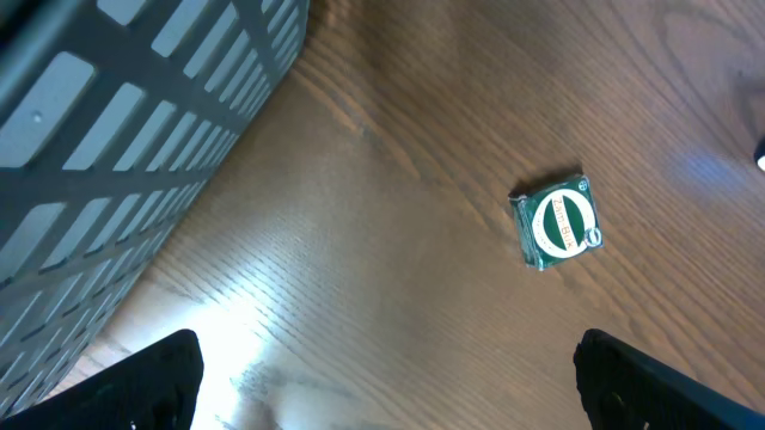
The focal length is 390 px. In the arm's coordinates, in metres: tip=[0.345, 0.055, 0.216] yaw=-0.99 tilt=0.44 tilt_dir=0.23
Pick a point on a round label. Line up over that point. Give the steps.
Round label: pixel (556, 223)
Spot straight below the gripper: (339, 244)
Gap right in the image ≈ 0.174 m
Gap up in the image ≈ 0.020 m
Image right, in the arm's axes = (cos(yaw), sin(yaw)) = (cos(-0.99), sin(-0.99)) = (0.549, -0.836)
Image up, in the arm's axes = (-sin(yaw), cos(yaw)) = (0.836, 0.549)
Move = gap right · image right + gap up · image up = 0.174 · (0.549, -0.836) + 0.020 · (0.836, 0.549) = (0.112, -0.134) m
Goal = tip + move = (0.345, 0.055) + (0.112, -0.134) = (0.457, -0.079) m
Distance to move = √(0.112² + (-0.134)²) = 0.175 m
Lined up before the move (within 0.02 m)? 0.175 ≥ 0.02, so no
